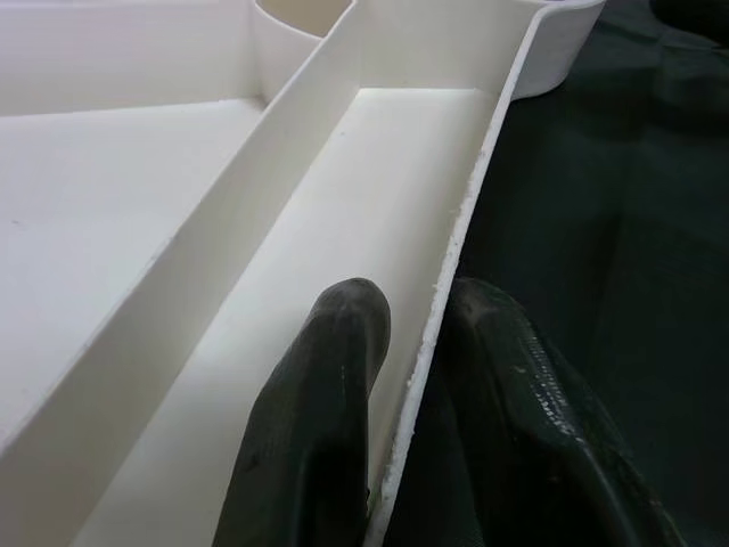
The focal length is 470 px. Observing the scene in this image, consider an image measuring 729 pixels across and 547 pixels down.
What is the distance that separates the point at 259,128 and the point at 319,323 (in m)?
0.093

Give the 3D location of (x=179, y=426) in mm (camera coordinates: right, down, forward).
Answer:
(-52, 43, 126)

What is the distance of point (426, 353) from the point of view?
72mm

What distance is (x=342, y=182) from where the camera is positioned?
191 millimetres

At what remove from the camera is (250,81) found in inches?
9.10

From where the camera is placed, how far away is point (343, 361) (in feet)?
0.223

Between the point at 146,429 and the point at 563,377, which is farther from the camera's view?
the point at 146,429

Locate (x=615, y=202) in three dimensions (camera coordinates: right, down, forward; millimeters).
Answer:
(106, -29, 197)

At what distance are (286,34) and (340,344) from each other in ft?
0.564

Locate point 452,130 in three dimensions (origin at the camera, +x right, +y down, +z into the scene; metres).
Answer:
(0.036, -0.061, 0.202)

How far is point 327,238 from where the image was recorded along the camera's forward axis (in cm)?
17.3

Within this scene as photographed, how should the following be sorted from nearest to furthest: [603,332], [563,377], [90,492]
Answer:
[563,377] → [90,492] → [603,332]

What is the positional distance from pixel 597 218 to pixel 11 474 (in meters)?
0.201

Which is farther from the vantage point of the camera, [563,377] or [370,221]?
[370,221]

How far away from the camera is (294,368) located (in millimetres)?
68

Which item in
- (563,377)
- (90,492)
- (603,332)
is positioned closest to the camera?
(563,377)

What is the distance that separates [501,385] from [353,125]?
171mm

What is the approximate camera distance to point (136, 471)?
12.0cm

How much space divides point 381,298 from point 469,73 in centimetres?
16.8

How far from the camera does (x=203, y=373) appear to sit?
5.38 inches

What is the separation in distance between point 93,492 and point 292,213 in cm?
11.1

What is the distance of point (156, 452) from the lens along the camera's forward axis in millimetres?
123
